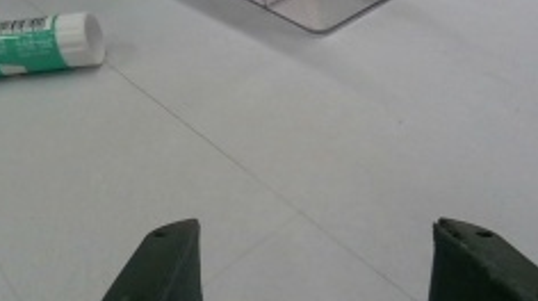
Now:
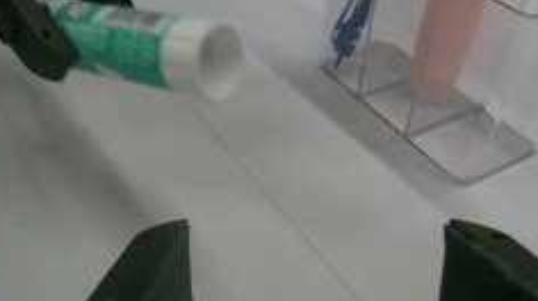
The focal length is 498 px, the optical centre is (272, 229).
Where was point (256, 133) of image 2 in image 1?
[123, 36]
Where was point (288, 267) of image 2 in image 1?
[150, 136]
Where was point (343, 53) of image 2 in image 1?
out of view
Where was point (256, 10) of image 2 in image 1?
out of view
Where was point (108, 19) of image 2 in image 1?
moved
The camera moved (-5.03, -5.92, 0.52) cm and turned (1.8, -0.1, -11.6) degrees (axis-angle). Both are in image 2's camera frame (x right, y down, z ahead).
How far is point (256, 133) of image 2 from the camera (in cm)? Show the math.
Match in image 1: (123, 36)
Lens distortion: small
Corrected for the turn = (123, 36) rotated by (-1.8, 0.1, 11.6) degrees = (166, 28)
Shift in y = 28 - 133 = -105 px
Pixels from centre = 28 - 229 = -201 px
Depth = (focal length * move down - pixels from centre * move ahead) / shift = (498 * (-5.92) - (-201) * 0.52) / (-105) = (-2948.16 - (-104.52)) / (-105) = -2843.64 / (-105) = 27.1 cm
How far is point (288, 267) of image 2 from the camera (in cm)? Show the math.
Match in image 1: (150, 136)
Lens distortion: small
Corrected for the turn = (150, 136) rotated by (-1.8, 0.1, 11.6) degrees = (171, 130)
Shift in y = 130 - 267 = -137 px
Pixels from centre = 130 - 229 = -99 px
Depth = (focal length * move down - pixels from centre * move ahead) / shift = (498 * (-5.92) - (-99) * 0.52) / (-137) = (-2948.16 - (-51.48)) / (-137) = -2896.68 / (-137) = 21.1 cm
